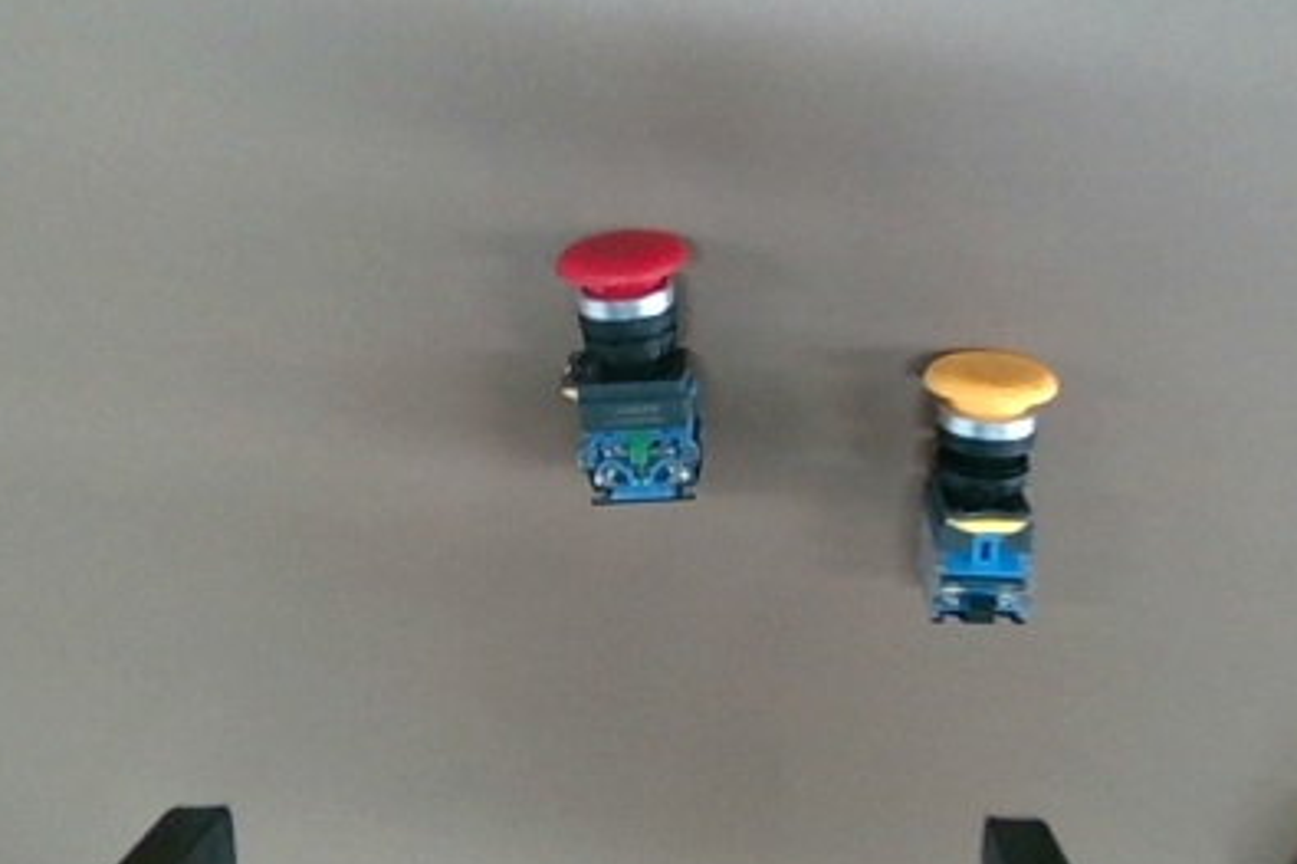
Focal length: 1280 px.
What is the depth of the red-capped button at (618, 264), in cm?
37.0
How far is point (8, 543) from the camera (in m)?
0.427
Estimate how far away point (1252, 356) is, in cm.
39.6
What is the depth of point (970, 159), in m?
0.378
